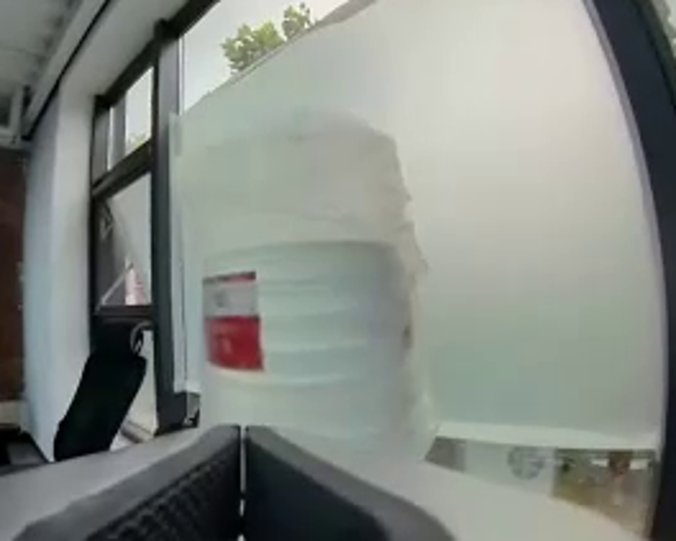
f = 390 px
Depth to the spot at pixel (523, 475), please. Approx. 2.8 feet
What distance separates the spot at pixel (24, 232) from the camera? Approx. 8.2 feet
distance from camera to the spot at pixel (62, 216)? Approx. 6.5 feet
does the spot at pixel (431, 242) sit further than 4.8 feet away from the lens No
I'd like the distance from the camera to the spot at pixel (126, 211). Approx. 6.6 feet
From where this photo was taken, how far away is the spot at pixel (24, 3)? Approx. 4.7 feet
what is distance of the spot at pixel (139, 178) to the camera Approx. 6.2 feet
